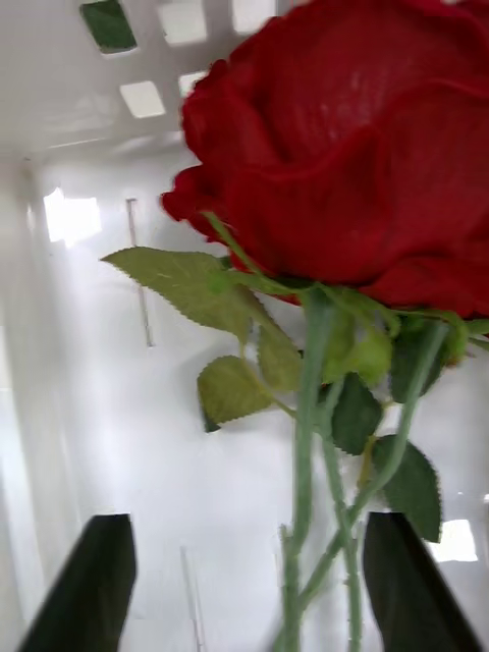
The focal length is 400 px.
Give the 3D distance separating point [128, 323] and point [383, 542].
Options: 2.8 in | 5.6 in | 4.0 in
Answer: 5.6 in
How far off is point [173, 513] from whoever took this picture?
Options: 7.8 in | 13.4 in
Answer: 7.8 in
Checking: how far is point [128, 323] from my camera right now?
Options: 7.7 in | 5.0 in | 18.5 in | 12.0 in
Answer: 7.7 in
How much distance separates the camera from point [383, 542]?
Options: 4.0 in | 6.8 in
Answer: 4.0 in
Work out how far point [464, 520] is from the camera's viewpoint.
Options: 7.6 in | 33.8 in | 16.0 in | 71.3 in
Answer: 7.6 in
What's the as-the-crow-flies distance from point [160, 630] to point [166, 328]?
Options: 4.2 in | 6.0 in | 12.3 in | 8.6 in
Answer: 6.0 in
